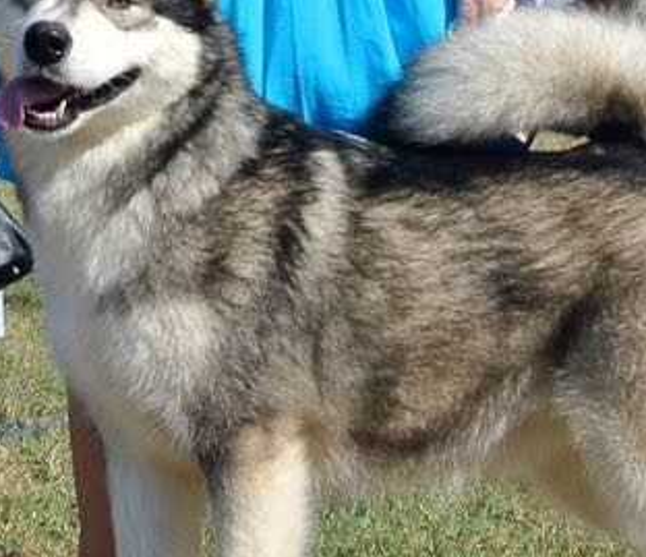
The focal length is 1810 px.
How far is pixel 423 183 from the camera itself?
3.11 metres

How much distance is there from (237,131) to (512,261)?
20.1 inches

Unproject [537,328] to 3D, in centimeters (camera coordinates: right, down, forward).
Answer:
(36, 8, 305)

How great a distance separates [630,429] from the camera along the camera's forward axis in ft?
9.82

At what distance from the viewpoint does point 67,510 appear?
14.6 ft

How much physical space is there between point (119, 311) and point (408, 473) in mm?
600

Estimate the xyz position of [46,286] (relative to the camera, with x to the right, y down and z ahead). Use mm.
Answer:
(-470, 14, 3085)

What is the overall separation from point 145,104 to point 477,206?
0.59m

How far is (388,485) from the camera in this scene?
3.19 meters

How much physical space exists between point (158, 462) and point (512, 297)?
0.67 m

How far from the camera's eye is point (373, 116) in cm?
332

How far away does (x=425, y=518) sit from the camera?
4.29 meters

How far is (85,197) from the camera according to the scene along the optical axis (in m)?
2.96

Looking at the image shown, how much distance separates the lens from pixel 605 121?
3231mm

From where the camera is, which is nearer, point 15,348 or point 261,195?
point 261,195

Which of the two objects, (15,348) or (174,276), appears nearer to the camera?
(174,276)

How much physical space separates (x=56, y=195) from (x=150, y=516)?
0.60 metres

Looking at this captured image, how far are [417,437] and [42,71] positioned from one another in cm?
90

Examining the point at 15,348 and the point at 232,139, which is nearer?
the point at 232,139

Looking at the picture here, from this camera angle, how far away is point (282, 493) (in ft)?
9.65

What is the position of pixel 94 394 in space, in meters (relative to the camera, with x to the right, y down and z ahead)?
(-0.39, 0.20, 3.06)
